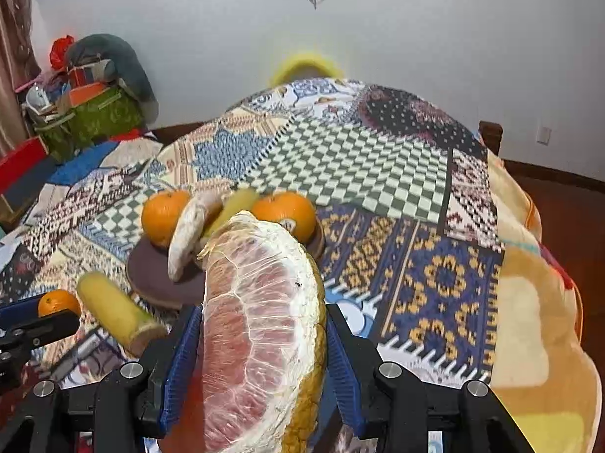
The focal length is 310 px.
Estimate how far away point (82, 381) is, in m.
0.204
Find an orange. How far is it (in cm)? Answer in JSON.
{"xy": [163, 209], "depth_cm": 29.4}
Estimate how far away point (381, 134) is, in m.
0.435
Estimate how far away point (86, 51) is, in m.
1.248
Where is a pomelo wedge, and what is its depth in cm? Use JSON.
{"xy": [245, 424], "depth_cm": 8.2}
